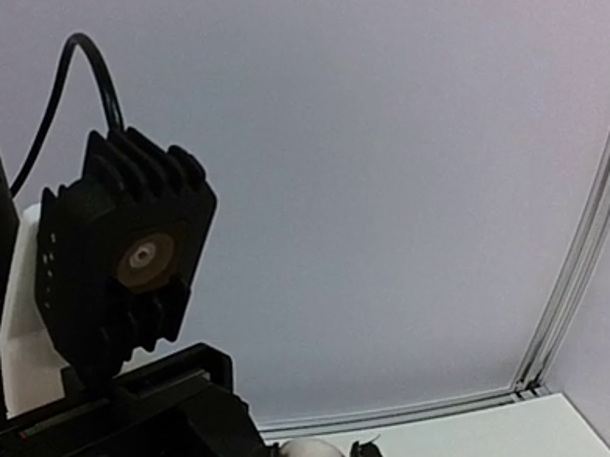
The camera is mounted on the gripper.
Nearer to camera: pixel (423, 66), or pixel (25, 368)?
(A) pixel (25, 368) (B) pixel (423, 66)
A
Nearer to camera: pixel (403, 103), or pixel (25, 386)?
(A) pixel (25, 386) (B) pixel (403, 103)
A
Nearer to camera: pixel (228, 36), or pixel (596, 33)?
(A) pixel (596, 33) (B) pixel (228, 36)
B
